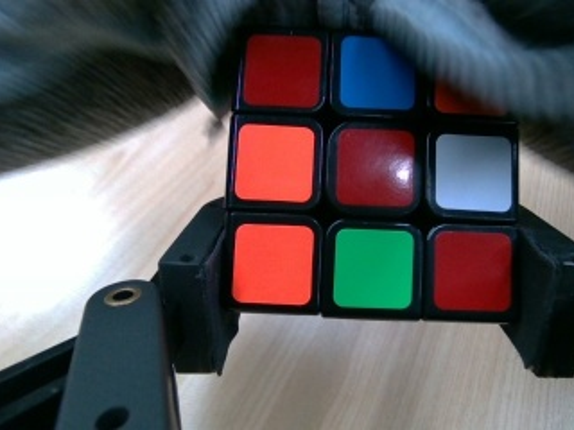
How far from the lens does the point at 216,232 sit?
8.6 centimetres

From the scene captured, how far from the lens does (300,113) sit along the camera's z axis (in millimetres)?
86

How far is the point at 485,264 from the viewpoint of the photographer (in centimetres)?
8.0

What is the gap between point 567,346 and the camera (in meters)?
0.071

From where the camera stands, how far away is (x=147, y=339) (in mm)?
62

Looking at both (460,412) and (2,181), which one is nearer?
(460,412)

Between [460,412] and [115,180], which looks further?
[115,180]

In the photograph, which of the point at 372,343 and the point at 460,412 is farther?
the point at 372,343

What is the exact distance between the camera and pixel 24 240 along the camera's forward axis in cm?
26.4

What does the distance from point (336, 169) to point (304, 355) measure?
0.126 metres

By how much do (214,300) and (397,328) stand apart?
0.438 feet

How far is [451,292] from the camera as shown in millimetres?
80

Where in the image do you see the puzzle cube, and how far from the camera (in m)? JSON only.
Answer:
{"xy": [373, 169], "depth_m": 0.084}

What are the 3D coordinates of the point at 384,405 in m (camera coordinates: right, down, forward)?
(0.042, 0.082, 0.164)

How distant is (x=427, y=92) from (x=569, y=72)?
0.088ft

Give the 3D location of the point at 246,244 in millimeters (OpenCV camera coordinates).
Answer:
(-9, 6, 85)

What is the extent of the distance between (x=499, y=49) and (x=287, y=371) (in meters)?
0.156

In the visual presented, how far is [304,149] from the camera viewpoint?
86mm
